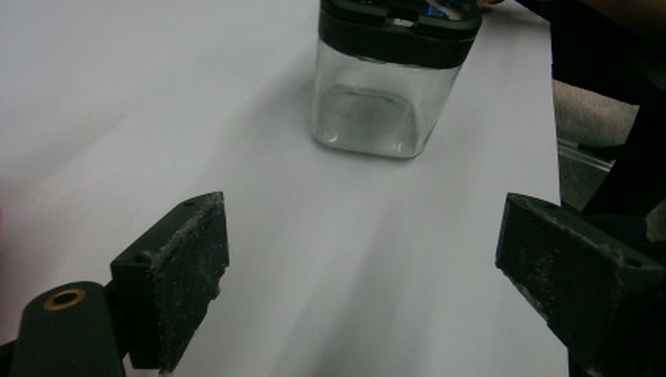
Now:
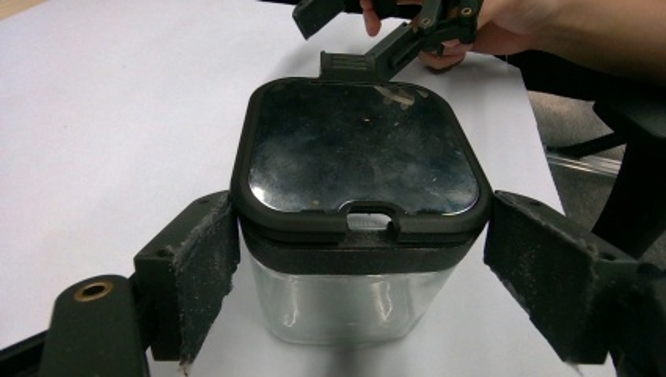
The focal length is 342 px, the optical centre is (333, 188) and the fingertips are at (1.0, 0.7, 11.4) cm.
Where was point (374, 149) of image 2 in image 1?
out of view
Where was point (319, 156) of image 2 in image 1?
out of view
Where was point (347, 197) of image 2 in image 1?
[389, 4]
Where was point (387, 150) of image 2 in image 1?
out of view
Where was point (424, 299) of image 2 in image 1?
[434, 105]
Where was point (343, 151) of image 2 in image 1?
out of view
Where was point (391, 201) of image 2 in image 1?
[419, 10]
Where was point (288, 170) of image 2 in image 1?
out of view
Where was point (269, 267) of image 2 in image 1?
[328, 44]
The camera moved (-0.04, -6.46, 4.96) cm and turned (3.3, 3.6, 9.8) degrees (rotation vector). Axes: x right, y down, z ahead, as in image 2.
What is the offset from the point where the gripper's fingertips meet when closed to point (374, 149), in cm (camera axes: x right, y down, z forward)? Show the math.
Same point in image 1: out of view, so can't triangulate
Depth by eye ~ 9.1 cm
Right of the camera = (x - centre x) * depth / focal length = (374 - 333) * 9.1 / 342 = 1.1 cm
Down from the camera = (y - centre y) * depth / focal length = (149 - 188) * 9.1 / 342 = -1.0 cm
Offset = (right, down, depth) - fingertips = (1.1, -1.0, 9.1) - (1.0, 0.7, 11.4) = (0.1, -1.7, -2.3) cm
Between the fingers? no
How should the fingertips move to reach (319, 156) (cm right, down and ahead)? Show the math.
Same point in image 1: out of view, so can't triangulate
Depth by eye ~ 8.8 cm
Right of the camera = (x - centre x) * depth / focal length = (319 - 333) * 8.8 / 342 = -0.4 cm
Down from the camera = (y - centre y) * depth / focal length = (156 - 188) * 8.8 / 342 = -0.8 cm
Offset = (right, down, depth) - fingertips = (-0.4, -0.8, 8.8) - (1.0, 0.7, 11.4) = (-1.4, -1.5, -2.6) cm
Between the fingers? no
